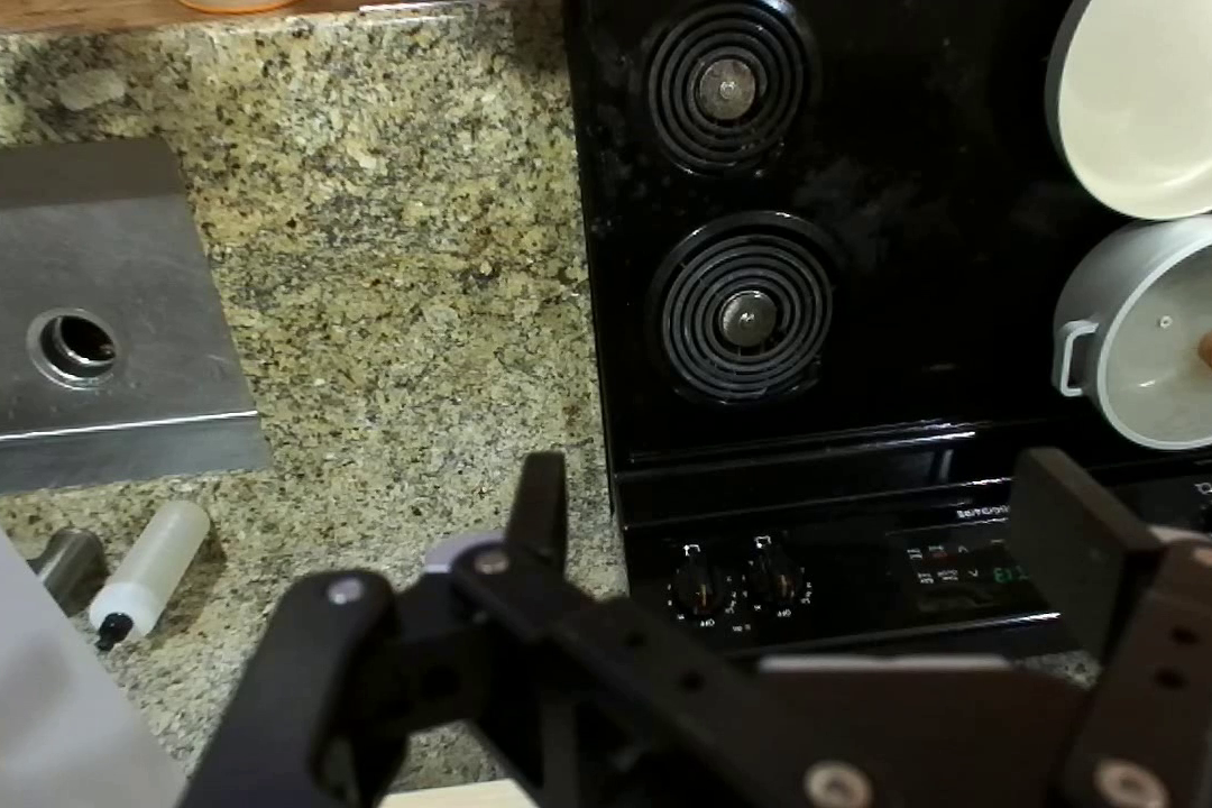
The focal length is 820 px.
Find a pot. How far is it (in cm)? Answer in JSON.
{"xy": [1204, 304], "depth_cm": 84.9}
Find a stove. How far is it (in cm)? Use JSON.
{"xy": [845, 222], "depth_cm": 86.5}
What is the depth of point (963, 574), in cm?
81.5
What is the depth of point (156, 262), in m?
1.01
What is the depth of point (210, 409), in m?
1.11
